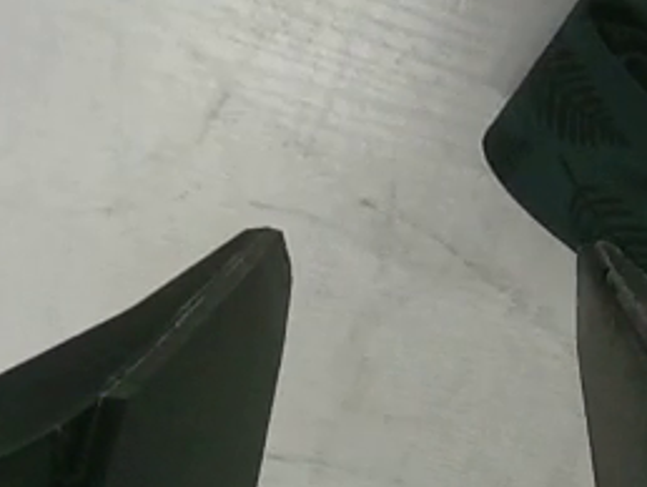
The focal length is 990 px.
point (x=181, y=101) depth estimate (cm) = 27.1
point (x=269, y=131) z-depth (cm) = 26.9
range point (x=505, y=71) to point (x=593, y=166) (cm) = 5.0
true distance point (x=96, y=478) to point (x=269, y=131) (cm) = 19.3
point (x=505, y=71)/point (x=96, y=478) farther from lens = point (x=505, y=71)
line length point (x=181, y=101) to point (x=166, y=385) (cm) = 18.2
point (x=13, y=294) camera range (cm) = 31.5
